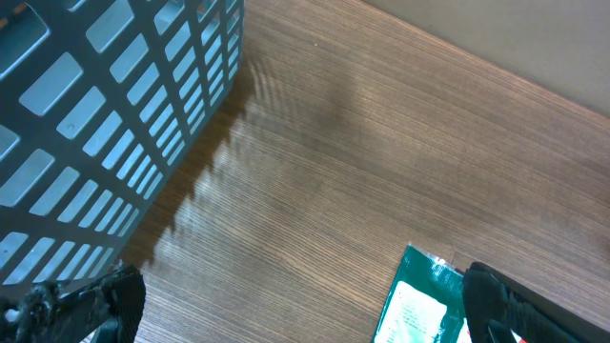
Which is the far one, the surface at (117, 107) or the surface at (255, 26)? The surface at (255, 26).
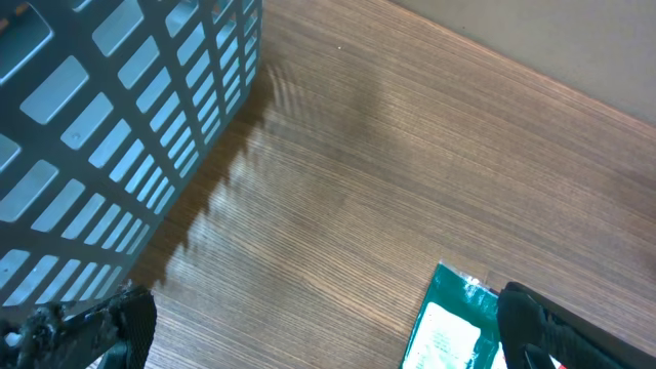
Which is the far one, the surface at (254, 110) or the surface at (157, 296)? The surface at (254, 110).
